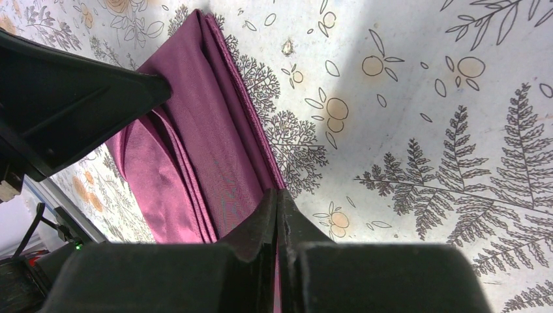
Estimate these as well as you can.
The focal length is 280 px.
What depth would a depth sensor at the camera report for the point at 460,124? Reply in plain English.
=> The point at 460,124 has a depth from the camera of 10.4cm.
Which would the camera see as farther away: the point at 342,239 or the point at 444,218? Reply in plain English.
=> Comparing the point at 444,218 and the point at 342,239, the more distant object is the point at 342,239.
Compute the depth of the point at 345,20 in camera coordinates. Reply in plain English.
=> The camera is separated from the point at 345,20 by 11.3cm.
Estimate how far from the lens the point at 44,168 is. Reply in plain English.
=> Relative to the camera, the point at 44,168 sits at a depth of 14.3cm.
Could you check which is nearer to the camera, the point at 488,57 or the point at 429,194? Reply in plain English.
=> Of the point at 488,57 and the point at 429,194, the shallower in depth is the point at 488,57.
Now find how far the point at 488,57 is from the point at 44,168. Reply in plain English.
=> Measured in 3D, the distance from the point at 44,168 to the point at 488,57 is 20.0cm.
Could you work out the distance between the point at 460,124 and the point at 342,239? Reply in plain English.
=> The Euclidean distance from the point at 460,124 to the point at 342,239 measures 8.4cm.
